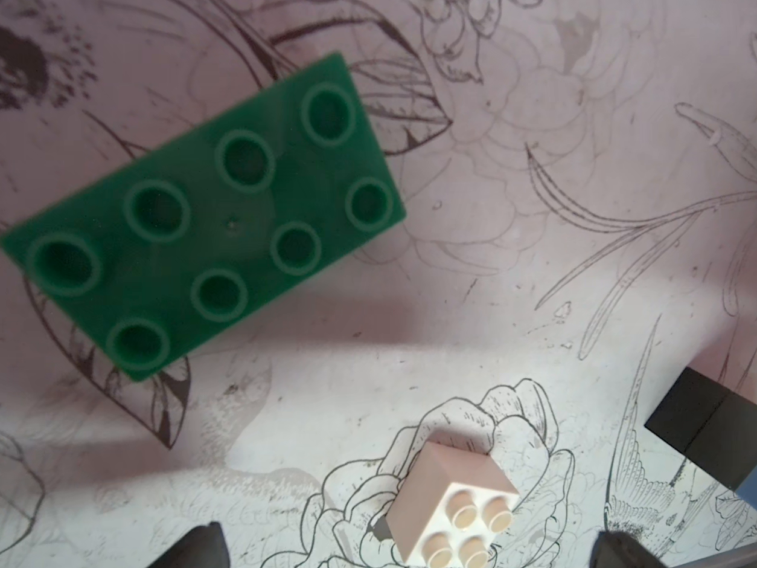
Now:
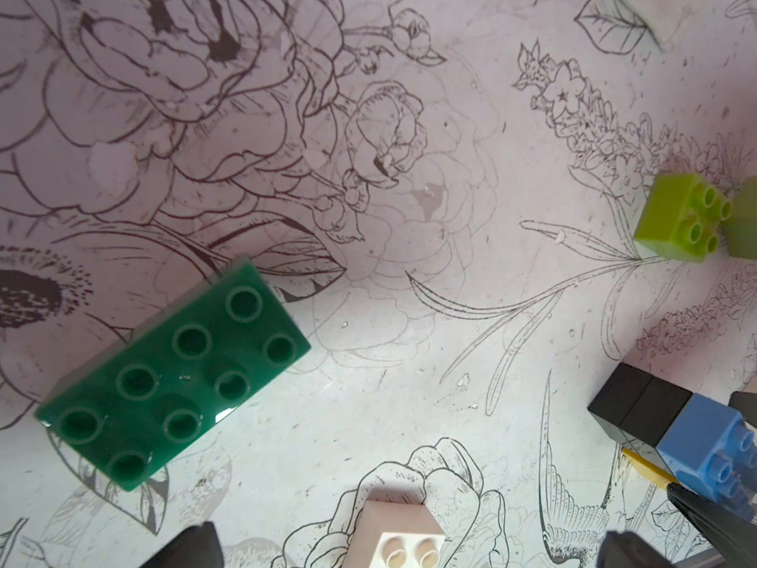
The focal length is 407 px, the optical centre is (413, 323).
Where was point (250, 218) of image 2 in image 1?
[335, 8]
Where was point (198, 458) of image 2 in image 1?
[231, 356]
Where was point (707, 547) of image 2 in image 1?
out of view
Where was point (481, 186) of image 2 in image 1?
[642, 36]
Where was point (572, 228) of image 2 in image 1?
[732, 127]
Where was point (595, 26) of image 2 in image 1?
out of view
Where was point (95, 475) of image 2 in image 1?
[93, 357]
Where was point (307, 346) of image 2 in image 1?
[402, 211]
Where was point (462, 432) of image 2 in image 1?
[547, 375]
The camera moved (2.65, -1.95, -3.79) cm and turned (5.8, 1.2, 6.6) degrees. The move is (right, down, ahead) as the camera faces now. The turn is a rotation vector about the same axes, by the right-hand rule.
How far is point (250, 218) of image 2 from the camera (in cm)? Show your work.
Match in image 1: (335, 8)
Lens distortion: small, but non-square pixels can throw off triangulation
Depth ≈ 12.8 cm
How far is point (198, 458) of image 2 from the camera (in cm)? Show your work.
Match in image 1: (231, 356)
Lens distortion: small, but non-square pixels can throw off triangulation
Depth ≈ 13.9 cm
